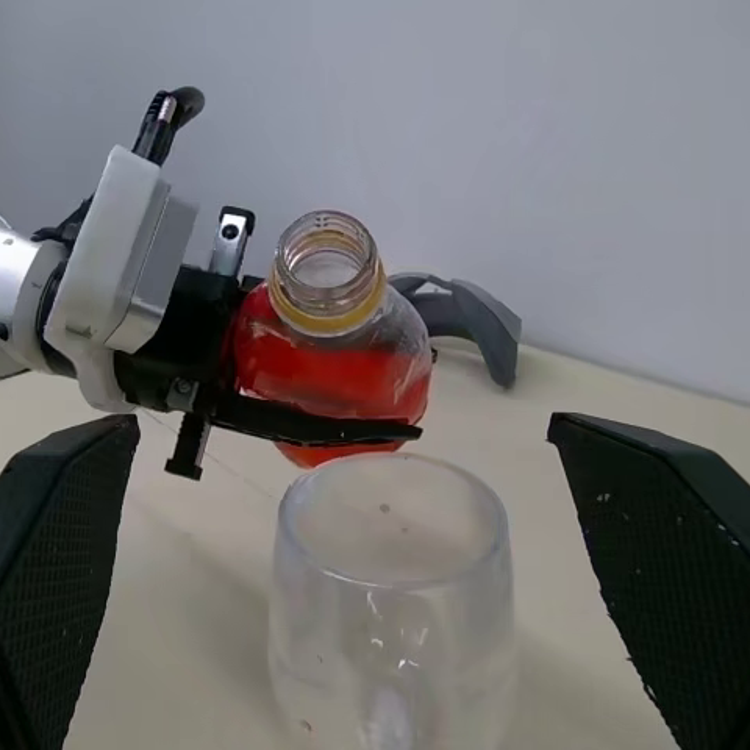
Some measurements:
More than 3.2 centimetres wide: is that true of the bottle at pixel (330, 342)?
yep
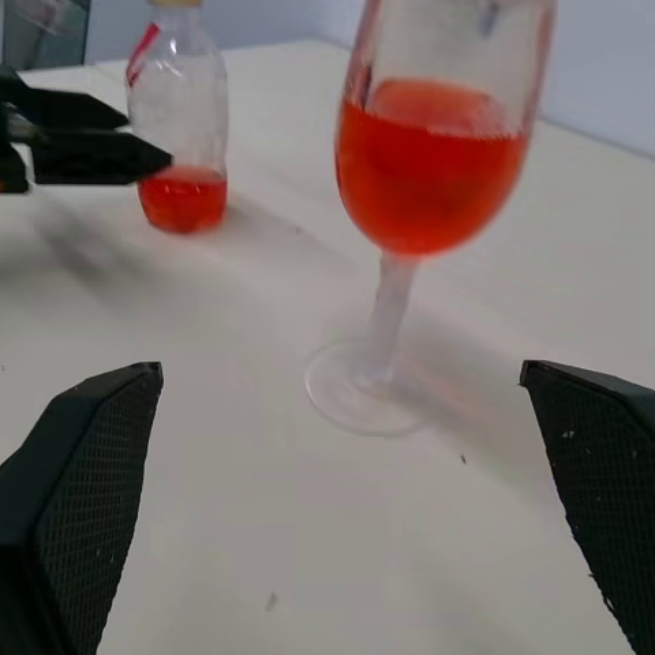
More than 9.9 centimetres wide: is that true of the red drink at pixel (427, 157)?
nope
